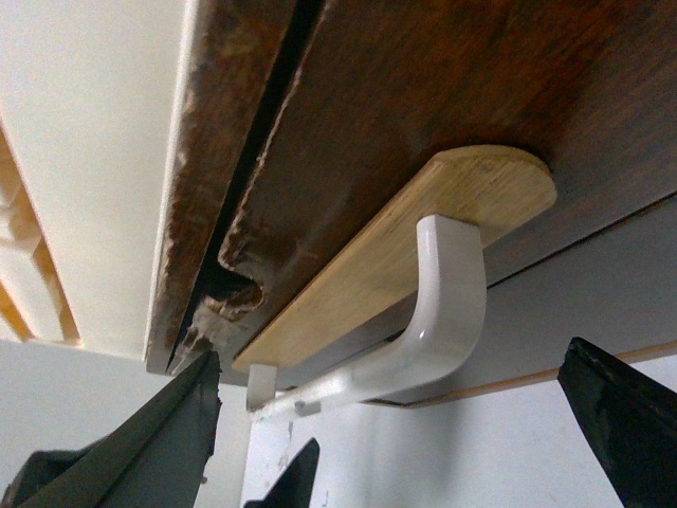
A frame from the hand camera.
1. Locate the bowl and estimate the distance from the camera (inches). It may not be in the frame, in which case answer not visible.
not visible
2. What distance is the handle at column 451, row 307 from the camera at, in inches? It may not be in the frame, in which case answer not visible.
roughly 3.2 in
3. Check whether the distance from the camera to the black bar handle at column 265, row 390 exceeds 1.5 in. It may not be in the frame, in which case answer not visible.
not visible
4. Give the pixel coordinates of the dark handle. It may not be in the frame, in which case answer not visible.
not visible
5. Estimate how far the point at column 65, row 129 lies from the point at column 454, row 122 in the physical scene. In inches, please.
roughly 3.0 in
